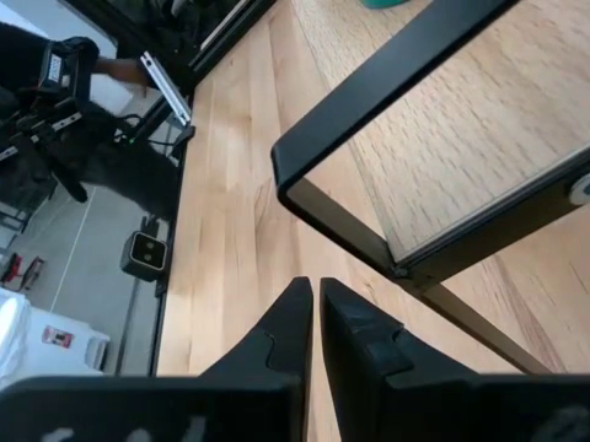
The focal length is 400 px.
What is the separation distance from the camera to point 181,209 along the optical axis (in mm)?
533

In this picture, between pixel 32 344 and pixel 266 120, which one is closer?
pixel 266 120

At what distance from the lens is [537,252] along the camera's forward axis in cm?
19.6

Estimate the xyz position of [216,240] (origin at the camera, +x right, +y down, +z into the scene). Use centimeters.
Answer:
(-8.4, 2.0, 42.4)

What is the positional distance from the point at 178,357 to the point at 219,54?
0.578 meters

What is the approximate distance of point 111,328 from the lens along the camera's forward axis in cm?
224.7

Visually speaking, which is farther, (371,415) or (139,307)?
(139,307)

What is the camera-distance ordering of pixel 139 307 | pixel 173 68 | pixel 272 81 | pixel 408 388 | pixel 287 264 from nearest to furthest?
pixel 408 388
pixel 287 264
pixel 272 81
pixel 173 68
pixel 139 307

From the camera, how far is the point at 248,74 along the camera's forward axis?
59.7 cm

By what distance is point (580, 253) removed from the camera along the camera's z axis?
18.3 cm

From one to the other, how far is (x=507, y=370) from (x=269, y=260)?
203 mm

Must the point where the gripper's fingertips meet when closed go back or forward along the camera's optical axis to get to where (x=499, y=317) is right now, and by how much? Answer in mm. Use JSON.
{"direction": "forward", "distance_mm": 84}

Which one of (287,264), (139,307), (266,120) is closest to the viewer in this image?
(287,264)

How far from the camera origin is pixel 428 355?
6.4 centimetres

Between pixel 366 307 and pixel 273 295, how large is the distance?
24.1 centimetres

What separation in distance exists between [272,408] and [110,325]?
2.555 metres

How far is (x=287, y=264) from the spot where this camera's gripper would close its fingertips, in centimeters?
21.7

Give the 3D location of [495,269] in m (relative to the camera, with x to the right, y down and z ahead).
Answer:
(0.102, 0.025, 0.206)

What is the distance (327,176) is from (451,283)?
154 mm

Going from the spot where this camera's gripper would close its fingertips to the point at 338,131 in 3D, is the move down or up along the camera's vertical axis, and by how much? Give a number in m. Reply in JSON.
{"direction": "up", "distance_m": 0.036}

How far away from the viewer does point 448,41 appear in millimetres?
68

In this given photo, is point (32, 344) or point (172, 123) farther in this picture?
point (32, 344)

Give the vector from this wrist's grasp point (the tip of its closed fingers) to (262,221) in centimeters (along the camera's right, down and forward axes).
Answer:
(-3.8, -1.9, 27.0)

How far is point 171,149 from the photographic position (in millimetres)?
680

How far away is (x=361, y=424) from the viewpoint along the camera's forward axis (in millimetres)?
69

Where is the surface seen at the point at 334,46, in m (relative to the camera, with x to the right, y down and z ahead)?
(0.043, -0.192, 0.439)
